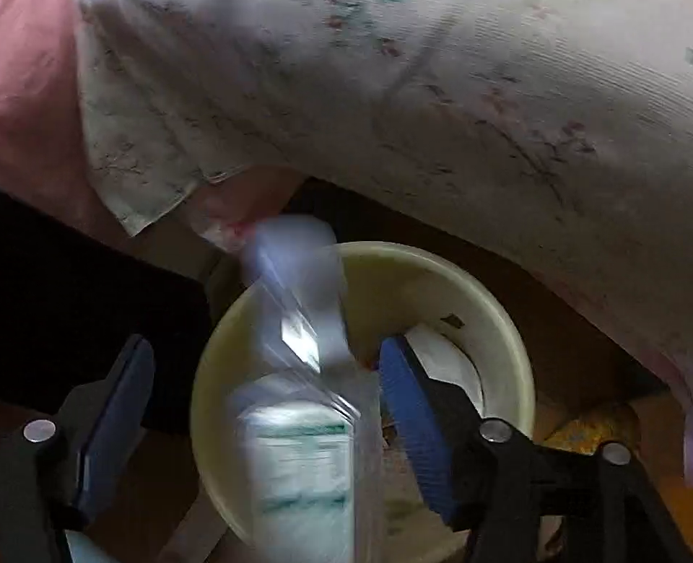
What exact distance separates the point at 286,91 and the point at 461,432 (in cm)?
18.8

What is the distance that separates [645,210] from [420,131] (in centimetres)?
10.2

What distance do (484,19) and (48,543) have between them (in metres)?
0.17

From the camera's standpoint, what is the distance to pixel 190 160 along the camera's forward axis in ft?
1.04

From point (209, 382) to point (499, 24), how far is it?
0.868ft

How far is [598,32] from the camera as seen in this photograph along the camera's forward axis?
101mm

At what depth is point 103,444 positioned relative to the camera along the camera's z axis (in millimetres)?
75

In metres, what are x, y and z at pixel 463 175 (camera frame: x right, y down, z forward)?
(0.055, -0.048, 0.198)

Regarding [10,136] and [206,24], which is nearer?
[206,24]

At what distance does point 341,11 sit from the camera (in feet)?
0.46

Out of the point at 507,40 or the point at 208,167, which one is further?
the point at 208,167

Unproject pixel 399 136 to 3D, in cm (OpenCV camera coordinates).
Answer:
(2.6, -6.6, 19.8)

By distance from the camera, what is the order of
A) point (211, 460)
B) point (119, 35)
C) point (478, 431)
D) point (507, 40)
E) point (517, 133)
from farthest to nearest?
point (211, 460) → point (119, 35) → point (517, 133) → point (507, 40) → point (478, 431)

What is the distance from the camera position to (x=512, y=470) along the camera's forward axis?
7.2 centimetres

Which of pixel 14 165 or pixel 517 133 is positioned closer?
pixel 517 133

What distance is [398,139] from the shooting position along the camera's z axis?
20.1 cm

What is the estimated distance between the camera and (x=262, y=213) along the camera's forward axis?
398 mm

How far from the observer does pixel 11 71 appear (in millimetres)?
212

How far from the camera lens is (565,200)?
0.17 metres

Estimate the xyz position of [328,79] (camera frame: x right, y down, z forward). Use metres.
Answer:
(-0.006, -0.088, 0.182)

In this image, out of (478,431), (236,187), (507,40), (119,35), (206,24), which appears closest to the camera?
(478,431)

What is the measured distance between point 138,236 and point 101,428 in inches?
12.73
